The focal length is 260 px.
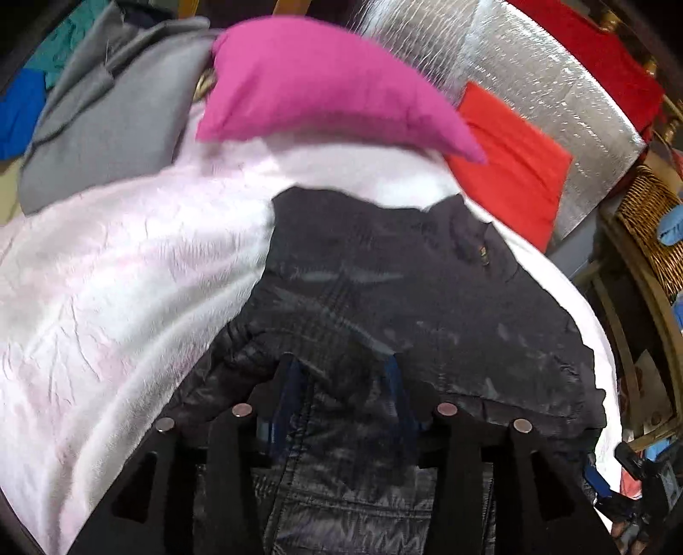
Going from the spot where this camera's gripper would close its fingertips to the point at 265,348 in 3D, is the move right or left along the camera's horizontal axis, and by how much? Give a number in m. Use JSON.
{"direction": "left", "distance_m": 0.043}

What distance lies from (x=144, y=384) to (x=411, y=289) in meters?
0.221

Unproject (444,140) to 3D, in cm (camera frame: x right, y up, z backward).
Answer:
(14.3, 21.0, -29.6)

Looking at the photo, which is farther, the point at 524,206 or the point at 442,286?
the point at 524,206

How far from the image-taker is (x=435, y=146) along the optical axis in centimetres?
31.6

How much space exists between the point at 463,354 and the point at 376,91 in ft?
0.932

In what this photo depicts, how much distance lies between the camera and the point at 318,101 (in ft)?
0.706

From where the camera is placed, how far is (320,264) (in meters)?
0.189

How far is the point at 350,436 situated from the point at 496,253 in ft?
1.051

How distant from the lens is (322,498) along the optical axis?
0.113 meters

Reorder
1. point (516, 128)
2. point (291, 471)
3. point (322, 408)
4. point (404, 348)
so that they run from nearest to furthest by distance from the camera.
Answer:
point (291, 471)
point (322, 408)
point (404, 348)
point (516, 128)

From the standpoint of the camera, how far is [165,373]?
0.469 feet

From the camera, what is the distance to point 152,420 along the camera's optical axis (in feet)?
0.404

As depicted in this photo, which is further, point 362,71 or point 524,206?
point 524,206

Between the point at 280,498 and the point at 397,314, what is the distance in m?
0.149

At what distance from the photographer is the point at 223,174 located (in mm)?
302

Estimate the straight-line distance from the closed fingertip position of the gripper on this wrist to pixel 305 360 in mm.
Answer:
26

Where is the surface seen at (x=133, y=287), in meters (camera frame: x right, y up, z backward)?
(-0.170, 0.004, -0.166)

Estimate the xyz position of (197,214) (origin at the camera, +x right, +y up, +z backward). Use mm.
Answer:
(-151, 83, -238)

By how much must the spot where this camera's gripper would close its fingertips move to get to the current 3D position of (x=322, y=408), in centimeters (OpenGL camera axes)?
(-1.0, -3.3, -1.3)

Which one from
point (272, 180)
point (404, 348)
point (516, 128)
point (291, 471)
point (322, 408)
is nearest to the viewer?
point (291, 471)

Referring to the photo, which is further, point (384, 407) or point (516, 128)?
point (516, 128)

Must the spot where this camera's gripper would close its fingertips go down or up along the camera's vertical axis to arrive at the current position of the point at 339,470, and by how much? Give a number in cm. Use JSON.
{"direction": "down", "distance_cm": 6.7}

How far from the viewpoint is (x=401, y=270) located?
0.751 ft

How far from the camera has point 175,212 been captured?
229mm

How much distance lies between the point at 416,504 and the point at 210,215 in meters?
0.308

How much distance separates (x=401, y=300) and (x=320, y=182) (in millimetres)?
219
